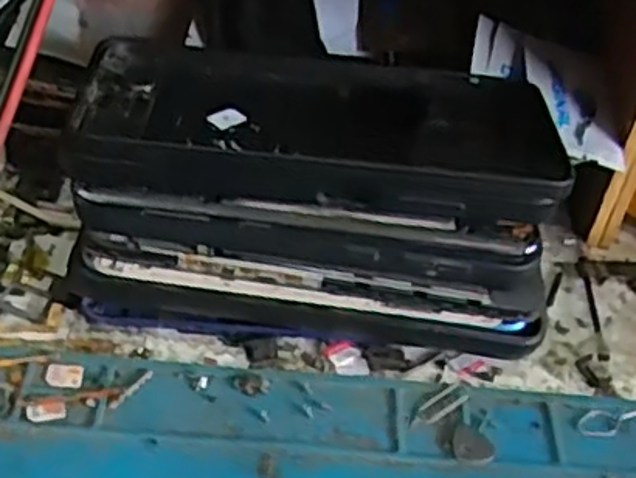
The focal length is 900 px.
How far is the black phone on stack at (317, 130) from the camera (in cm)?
32.0
